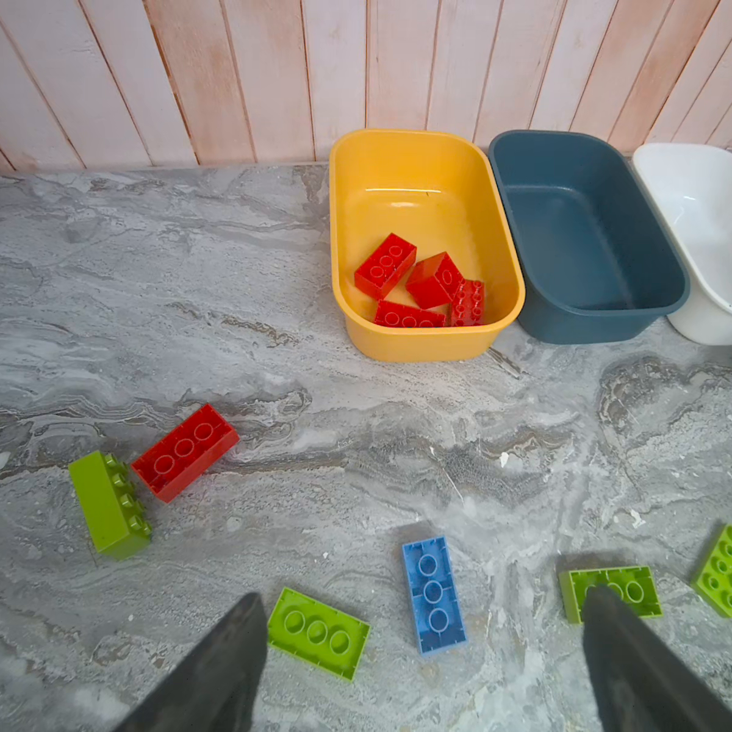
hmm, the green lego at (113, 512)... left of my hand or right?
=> left
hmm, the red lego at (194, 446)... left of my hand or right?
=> left
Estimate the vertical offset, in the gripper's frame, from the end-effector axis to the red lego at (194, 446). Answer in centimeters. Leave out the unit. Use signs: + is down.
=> 9.3
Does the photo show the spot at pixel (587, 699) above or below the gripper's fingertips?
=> below
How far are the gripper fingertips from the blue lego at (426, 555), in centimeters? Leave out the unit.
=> 20.3
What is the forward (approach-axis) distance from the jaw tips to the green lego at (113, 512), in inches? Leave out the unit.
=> 5.4
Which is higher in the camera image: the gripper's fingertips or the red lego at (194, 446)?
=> the red lego at (194, 446)
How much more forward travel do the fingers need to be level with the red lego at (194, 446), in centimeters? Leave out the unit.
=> 18.5
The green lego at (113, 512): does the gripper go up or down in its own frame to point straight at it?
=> down
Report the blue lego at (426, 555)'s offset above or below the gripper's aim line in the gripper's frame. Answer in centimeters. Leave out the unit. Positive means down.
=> 14.7
